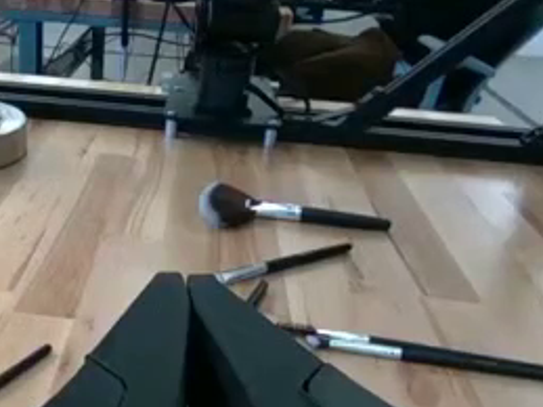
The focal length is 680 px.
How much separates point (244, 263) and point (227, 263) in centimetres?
1.2

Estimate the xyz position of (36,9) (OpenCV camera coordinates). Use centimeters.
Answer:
(-59.7, -49.7, 164.9)

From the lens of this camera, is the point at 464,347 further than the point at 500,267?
No

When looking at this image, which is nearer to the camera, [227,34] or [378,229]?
[378,229]

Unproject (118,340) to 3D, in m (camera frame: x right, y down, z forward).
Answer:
(-0.018, 0.016, 0.077)

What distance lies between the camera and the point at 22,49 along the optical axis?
171.4 cm

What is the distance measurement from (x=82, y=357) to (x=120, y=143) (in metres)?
0.359

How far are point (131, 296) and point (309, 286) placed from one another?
4.87 inches

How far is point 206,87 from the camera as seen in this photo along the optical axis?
0.739m

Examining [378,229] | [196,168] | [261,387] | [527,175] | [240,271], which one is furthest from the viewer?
[527,175]

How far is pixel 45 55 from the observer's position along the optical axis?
193.3cm

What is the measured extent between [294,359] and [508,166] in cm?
73.9

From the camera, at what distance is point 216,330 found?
85mm

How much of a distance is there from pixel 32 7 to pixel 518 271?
4.786 ft

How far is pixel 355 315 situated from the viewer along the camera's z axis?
17.83 inches

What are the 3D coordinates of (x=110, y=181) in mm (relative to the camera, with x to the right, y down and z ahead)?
(-145, -20, 597)

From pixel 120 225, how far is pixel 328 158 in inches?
10.87

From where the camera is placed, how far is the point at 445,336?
44.6cm

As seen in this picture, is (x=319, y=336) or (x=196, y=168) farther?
(x=196, y=168)

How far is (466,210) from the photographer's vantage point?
645mm

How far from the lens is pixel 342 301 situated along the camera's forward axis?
467 mm

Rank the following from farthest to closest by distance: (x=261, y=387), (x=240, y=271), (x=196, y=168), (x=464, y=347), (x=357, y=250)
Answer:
(x=196, y=168), (x=357, y=250), (x=240, y=271), (x=464, y=347), (x=261, y=387)

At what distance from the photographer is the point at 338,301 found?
466 millimetres
